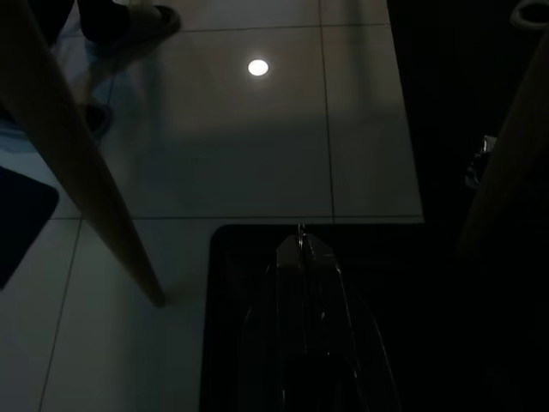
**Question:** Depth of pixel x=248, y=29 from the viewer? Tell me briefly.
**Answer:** In camera coordinates, pixel x=248, y=29 has a depth of 98.1 centimeters.

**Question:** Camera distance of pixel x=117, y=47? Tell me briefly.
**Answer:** The distance between the lens and pixel x=117, y=47 is 94.9 centimeters.

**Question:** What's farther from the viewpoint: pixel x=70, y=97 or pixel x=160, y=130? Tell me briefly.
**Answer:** As for pixel x=70, y=97 and pixel x=160, y=130, the farther away is pixel x=160, y=130.

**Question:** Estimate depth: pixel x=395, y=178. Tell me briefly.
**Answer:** Measured from the camera, pixel x=395, y=178 is 81.1 centimeters away.

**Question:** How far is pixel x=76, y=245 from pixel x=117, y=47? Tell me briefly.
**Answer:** Straight-line distance, pixel x=76, y=245 to pixel x=117, y=47: 56.0 centimeters.

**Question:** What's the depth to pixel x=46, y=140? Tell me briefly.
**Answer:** Looking through the camera, pixel x=46, y=140 is about 28.8 centimeters away.

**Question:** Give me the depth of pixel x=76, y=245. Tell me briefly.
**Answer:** The depth of pixel x=76, y=245 is 75.5 centimeters.

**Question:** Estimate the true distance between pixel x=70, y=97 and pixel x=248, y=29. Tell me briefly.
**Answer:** As the crow flies, pixel x=70, y=97 to pixel x=248, y=29 is 81.4 centimeters.

